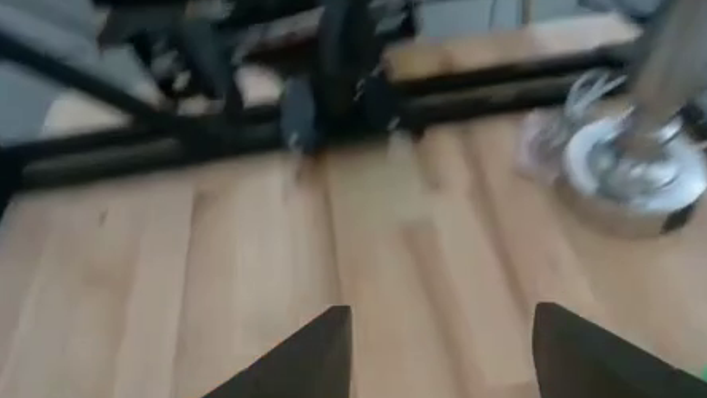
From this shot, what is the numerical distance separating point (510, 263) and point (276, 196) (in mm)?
236

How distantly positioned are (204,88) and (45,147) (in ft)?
1.14

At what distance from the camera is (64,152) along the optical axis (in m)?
0.60

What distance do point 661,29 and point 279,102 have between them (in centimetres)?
39.1

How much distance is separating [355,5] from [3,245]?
42.3 centimetres

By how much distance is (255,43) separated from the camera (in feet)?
1.14

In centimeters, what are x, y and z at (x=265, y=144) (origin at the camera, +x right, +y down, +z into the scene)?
(-9.3, -5.8, 57.1)

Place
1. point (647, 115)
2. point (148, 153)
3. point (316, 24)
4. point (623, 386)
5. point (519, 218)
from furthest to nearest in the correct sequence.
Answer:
point (148, 153)
point (519, 218)
point (647, 115)
point (316, 24)
point (623, 386)

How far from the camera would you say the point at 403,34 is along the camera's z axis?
35.3 centimetres

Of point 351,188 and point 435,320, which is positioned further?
point 351,188

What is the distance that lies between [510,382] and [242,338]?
0.21m

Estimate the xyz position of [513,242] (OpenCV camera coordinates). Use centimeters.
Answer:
(14.2, 3.9, 44.3)

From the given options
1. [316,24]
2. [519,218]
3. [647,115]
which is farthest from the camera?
[519,218]

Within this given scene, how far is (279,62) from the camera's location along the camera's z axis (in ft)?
1.19

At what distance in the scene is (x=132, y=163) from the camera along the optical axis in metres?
0.57

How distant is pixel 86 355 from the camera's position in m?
0.42

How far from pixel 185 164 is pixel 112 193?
0.08m

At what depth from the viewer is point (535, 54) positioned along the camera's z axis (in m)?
0.63

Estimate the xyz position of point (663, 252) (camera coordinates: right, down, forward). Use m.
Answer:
(0.265, 0.045, 0.415)

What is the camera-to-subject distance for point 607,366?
0.232ft

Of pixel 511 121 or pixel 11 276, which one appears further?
pixel 511 121

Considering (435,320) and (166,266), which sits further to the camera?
(166,266)

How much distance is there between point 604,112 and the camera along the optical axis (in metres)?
0.51
